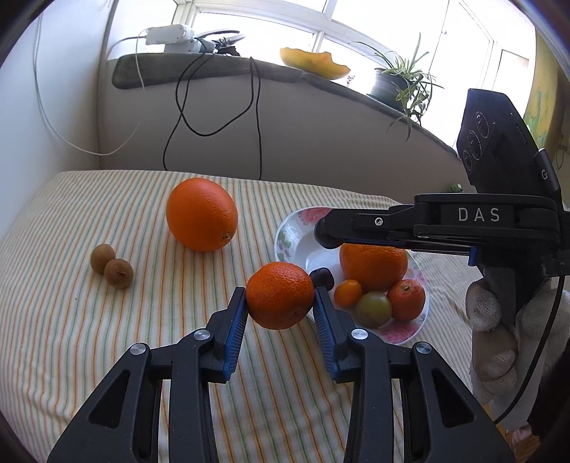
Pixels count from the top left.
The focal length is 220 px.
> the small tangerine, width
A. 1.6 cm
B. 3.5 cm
B. 3.5 cm
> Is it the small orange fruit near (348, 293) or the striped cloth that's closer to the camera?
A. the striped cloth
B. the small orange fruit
A. the striped cloth
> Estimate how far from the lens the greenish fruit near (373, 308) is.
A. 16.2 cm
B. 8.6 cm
A. 16.2 cm
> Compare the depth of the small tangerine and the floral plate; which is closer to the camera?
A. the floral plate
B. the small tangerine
B. the small tangerine
